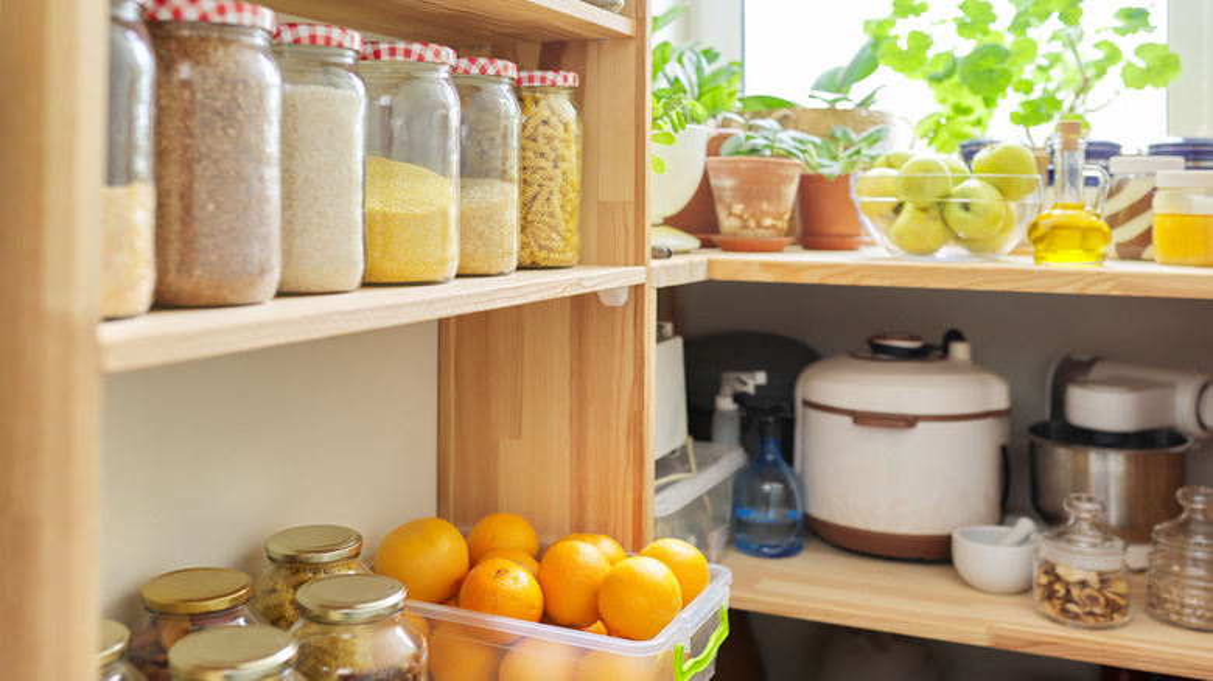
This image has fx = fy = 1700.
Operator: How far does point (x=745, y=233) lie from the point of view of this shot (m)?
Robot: I'd say 2.20 m.
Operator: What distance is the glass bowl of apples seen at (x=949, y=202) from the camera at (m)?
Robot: 2.06 m or so.
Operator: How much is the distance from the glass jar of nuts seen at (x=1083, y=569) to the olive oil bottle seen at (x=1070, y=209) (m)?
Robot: It's about 0.43 m.
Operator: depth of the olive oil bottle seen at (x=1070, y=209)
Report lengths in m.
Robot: The depth is 2.02 m.
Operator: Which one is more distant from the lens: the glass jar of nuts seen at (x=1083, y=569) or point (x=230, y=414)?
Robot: It's the glass jar of nuts seen at (x=1083, y=569).
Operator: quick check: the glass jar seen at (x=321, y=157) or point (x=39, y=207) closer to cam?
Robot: Point (x=39, y=207), I think.
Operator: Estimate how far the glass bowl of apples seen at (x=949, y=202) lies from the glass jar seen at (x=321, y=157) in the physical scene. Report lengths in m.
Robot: They're about 0.94 m apart.
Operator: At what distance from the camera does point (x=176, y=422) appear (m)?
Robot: Its depth is about 1.56 m.
